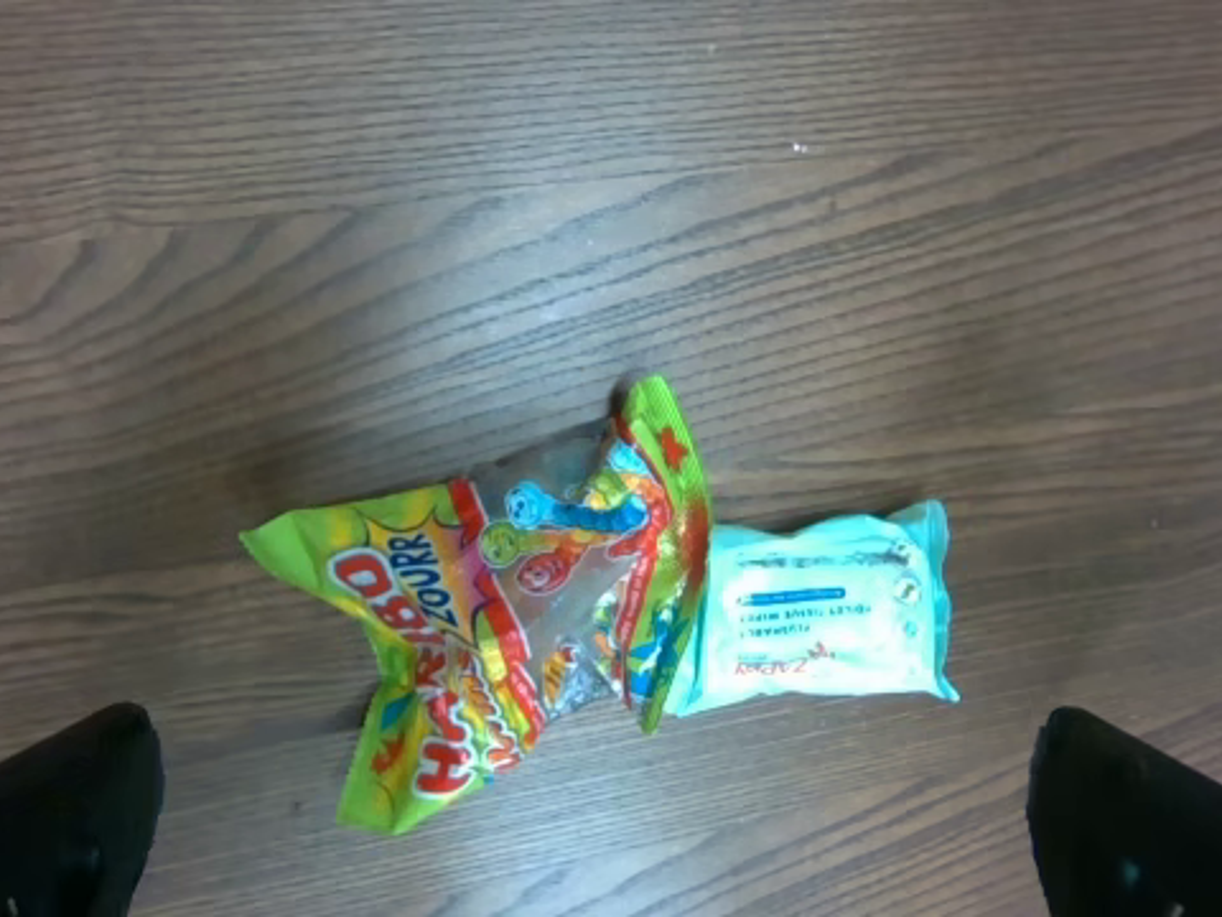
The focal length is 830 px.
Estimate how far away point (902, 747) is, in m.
0.39
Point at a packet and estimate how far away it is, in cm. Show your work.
Location: (826, 599)
Endpoints: (803, 530), (812, 692)
Span in the image = sqrt((812 - 803)^2 + (692 - 530)^2) = 162 px
Actual span ≈ 6.6 cm
Distance from the camera = focal length * actual span / span in the image = 830 * 6.6 / 162 = 33.8 cm
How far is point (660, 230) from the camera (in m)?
0.33
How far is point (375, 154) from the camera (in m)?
0.31
